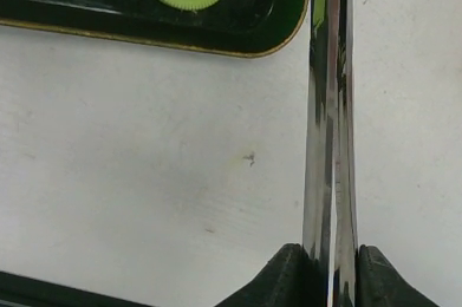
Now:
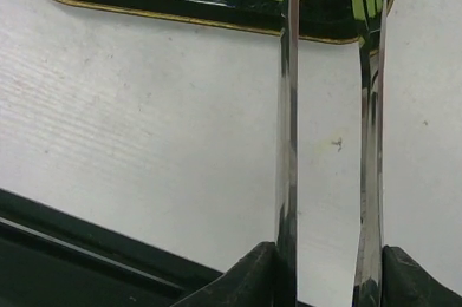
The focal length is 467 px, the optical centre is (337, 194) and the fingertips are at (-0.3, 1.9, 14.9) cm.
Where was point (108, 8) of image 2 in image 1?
out of view
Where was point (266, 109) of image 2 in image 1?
[171, 125]
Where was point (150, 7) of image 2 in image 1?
[27, 17]
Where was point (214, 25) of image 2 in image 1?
[107, 38]
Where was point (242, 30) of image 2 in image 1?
[141, 43]
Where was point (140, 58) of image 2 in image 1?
[15, 72]
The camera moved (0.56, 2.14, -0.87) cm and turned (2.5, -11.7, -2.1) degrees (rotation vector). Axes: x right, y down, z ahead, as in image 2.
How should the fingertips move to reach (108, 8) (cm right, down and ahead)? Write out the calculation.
In image 1: out of view, so can't triangulate
Depth ~ 21.2 cm
Right of the camera ~ -10.6 cm
Down from the camera ~ -8.5 cm
From the fingertips = (right, down, depth) - fingertips = (-10.6, -8.5, 21.2) - (-0.3, 1.9, 14.9) = (-10.3, -10.4, 6.3) cm
Between the fingers? no
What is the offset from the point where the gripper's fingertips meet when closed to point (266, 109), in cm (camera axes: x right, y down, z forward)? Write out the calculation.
In image 1: (171, 125)
Lens distortion: small
Corrected for the turn = (171, 125) rotated by (-2.5, 11.7, 2.1) degrees = (275, 145)
Parallax in y = 145 - 109 = 36 px
Pixels from centre = 145 - 194 = -49 px
Depth = (focal length * move down - pixels from centre * move ahead) / parallax = (467 * 2.14 - (-49) * (-0.87)) / 36 = (999.38 - 42.63) / 36 = 956.75 / 36 = 26.6 cm
Right of the camera = (x - centre x) * depth / focal length = (266 - 337) * 26.6 / 467 = -4.0 cm
Down from the camera = (y - centre y) * depth / focal length = (109 - 194) * 26.6 / 467 = -4.8 cm
From the fingertips = (right, down, depth) - fingertips = (-4.0, -4.8, 26.6) - (-0.3, 1.9, 14.9) = (-3.7, -6.7, 11.7) cm
Between the fingers? no
